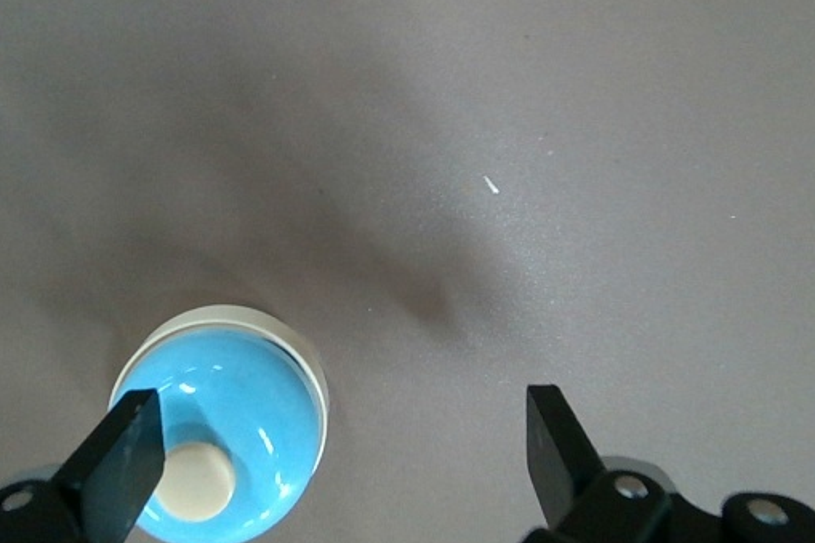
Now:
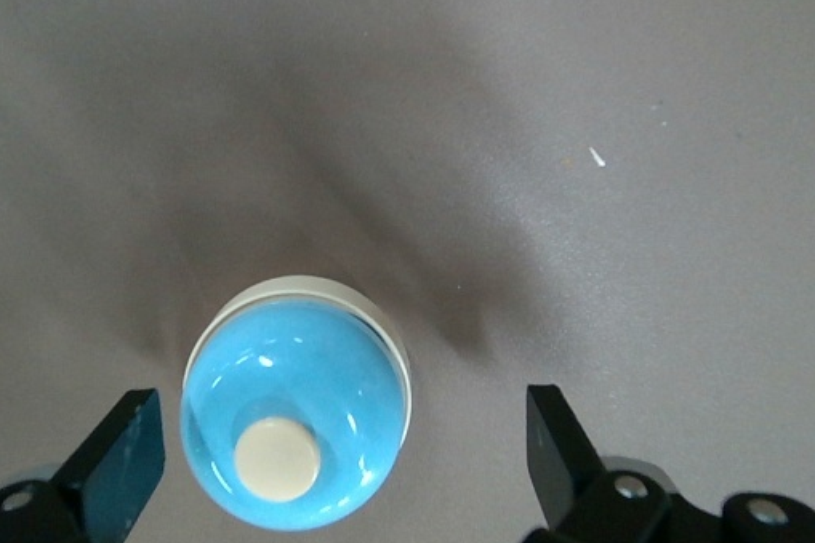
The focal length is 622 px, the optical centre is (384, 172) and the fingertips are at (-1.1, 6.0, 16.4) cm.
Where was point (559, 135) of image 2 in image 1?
[457, 165]
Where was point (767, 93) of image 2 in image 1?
[639, 123]
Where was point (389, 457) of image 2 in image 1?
[307, 470]
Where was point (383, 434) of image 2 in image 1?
[297, 451]
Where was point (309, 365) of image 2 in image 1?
[227, 391]
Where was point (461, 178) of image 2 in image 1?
[377, 205]
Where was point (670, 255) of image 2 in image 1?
[562, 271]
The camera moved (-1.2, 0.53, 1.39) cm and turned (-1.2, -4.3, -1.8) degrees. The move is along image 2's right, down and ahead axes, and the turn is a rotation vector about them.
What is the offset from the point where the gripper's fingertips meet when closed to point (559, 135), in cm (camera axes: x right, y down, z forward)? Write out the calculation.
Same point in image 1: (457, 165)
Lens distortion: small
Without the rotation = (457, 165) rotated by (1.2, 4.3, 1.8) degrees = (505, 155)
Disparity in x = 505 - 559 = -54 px
Pixels from centre = 505 - 384 = 121 px
Depth = (focal length · move right - pixels from centre · move ahead) / disparity = (622 · (-1.2) - 121 · 1.39) / (-54) = (-746.4 - 168.19) / (-54) = -914.59 / (-54) = 16.9 cm
Right of the camera = (x - centre x) · depth / focal length = (559 - 384) · 16.9 / 622 = 4.8 cm
Down from the camera = (y - centre y) · depth / focal length = (135 - 172) · 16.9 / 622 = -1.0 cm
Offset = (right, down, depth) - fingertips = (4.8, -1.0, 16.9) - (-1.1, 6.0, 16.4) = (5.9, -7.0, 0.5) cm
If I closed now, would that point be between the fingertips? no
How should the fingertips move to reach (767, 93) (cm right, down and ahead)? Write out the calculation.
Same point in image 1: (639, 123)
Lens distortion: small
Without the rotation = (639, 123) rotated by (1.2, 4.3, 1.8) degrees = (698, 117)
Disparity in x = 698 - 767 = -69 px
Pixels from centre = 698 - 384 = 314 px
Depth = (focal length · move right - pixels from centre · move ahead) / disparity = (622 · (-1.2) - 314 · 1.39) / (-69) = (-746.4 - 436.46) / (-69) = -1182.86 / (-69) = 17.1 cm
Right of the camera ≈ 10.7 cm
Down from the camera ≈ -2.2 cm
Offset = (right, down, depth) - fingertips = (10.7, -2.2, 17.1) - (-1.1, 6.0, 16.4) = (11.8, -8.2, 0.7) cm
If I closed now, would that point be between the fingertips? no
